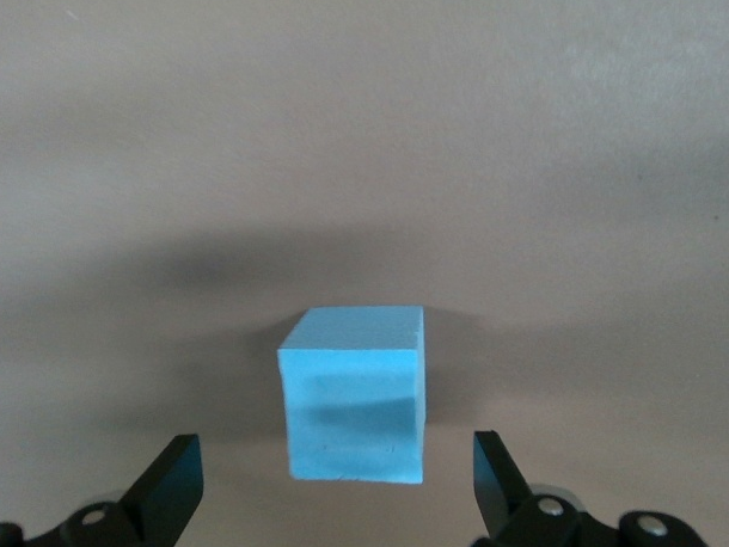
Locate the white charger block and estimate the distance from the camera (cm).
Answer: White charger block not found.
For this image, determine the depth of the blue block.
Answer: About 17.4 cm.
